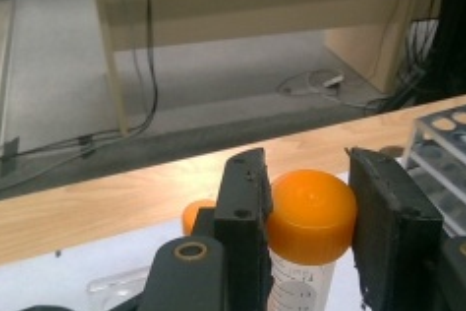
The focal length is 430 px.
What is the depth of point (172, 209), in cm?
39.7
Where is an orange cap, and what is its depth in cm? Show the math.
Pixel: (311, 223)
Endpoints: (273, 213), (355, 223)
Size in pixels = sqrt((355 - 273)**2 + (223 - 213)**2) = 83 px
True size ~ 1.8 cm
Distance from the camera = focal length * true size / size in pixels = 430 * 1.8 / 83 = 9.3 cm
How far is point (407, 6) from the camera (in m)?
1.619
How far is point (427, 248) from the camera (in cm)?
7.5
